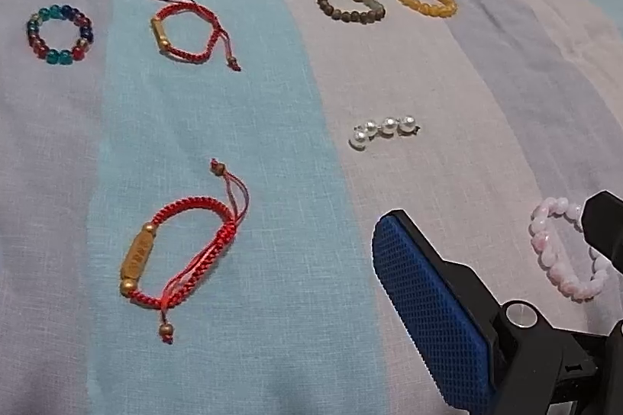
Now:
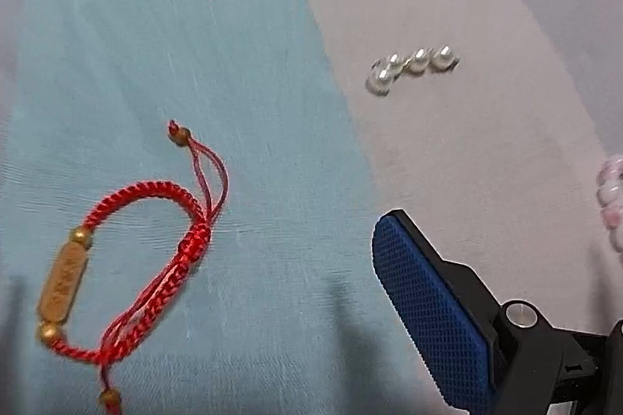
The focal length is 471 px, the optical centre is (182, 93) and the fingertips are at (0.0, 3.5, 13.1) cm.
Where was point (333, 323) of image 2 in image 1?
[325, 293]
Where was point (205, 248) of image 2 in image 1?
[233, 241]
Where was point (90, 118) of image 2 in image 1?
[156, 154]
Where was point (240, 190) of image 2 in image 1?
[261, 206]
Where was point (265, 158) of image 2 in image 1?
[280, 187]
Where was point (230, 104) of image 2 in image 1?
[256, 150]
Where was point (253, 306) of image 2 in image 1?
[268, 280]
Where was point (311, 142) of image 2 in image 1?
[309, 178]
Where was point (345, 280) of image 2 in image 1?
[335, 267]
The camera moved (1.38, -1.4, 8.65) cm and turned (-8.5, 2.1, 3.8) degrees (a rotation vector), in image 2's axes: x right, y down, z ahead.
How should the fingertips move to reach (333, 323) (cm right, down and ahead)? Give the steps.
Same point in image 1: (325, 293)
Lens distortion: noticeable, but triangulation still works here
Corrected for the turn = (325, 293) rotated by (8.5, -2.1, -3.8) degrees = (310, 205)
Parallax in y = 205 - 323 = -118 px
Pixels from centre = 205 - 93 = 112 px
Depth = (focal length * move down - pixels from centre * move ahead) / parallax = (471 * (-1.4) - 112 * 8.65) / (-118) = (-659.4 - 968.8) / (-118) = -1628.2 / (-118) = 13.8 cm
Right of the camera ≈ 5.0 cm
Down from the camera ≈ 7.7 cm
From the fingertips = (right, down, depth) - fingertips = (5.0, 7.7, 13.8) - (0.0, 3.5, 13.1) = (5.0, 4.2, 0.7) cm
Between the fingers? no
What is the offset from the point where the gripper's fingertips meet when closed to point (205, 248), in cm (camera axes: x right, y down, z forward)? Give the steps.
Same point in image 1: (233, 241)
Lens distortion: small
Corrected for the turn = (233, 241) rotated by (8.5, -2.1, -3.8) degrees = (221, 164)
Parallax in y = 164 - 248 = -84 px
Pixels from centre = 164 - 93 = 71 px
Depth = (focal length * move down - pixels from centre * move ahead) / parallax = (471 * (-1.4) - 71 * 8.65) / (-84) = (-659.4 - 614.15) / (-84) = -1273.55 / (-84) = 15.2 cm
Right of the camera ≈ 0.8 cm
Down from the camera ≈ 5.2 cm
From the fingertips = (right, down, depth) - fingertips = (0.8, 5.2, 15.2) - (0.0, 3.5, 13.1) = (0.8, 1.7, 2.1) cm
Between the fingers? no
